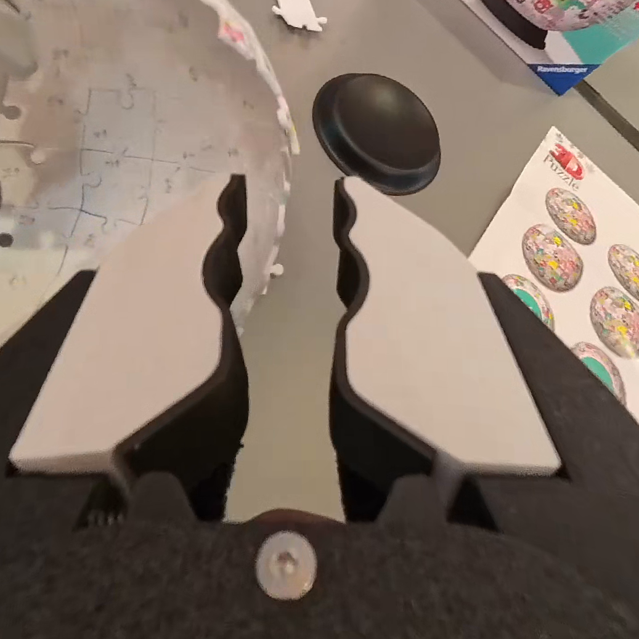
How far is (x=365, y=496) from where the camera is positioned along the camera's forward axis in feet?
0.780

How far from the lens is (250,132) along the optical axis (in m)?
0.145

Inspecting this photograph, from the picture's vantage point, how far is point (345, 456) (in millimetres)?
82

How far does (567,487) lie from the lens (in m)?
0.067

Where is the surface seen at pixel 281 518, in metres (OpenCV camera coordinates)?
(-0.016, 0.077, 0.220)

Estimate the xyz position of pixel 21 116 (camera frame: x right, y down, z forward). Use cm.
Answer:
(-10.9, -7.4, 16.5)

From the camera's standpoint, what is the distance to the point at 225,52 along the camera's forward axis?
0.430 feet

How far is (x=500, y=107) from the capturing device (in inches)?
14.21

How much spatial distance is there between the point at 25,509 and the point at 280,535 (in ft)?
0.098

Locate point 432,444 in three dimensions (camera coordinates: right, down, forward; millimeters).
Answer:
(14, 15, 70)

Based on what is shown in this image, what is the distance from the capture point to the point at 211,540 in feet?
0.183

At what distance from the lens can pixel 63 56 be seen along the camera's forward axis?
15.2 centimetres

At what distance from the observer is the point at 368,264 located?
0.312 ft
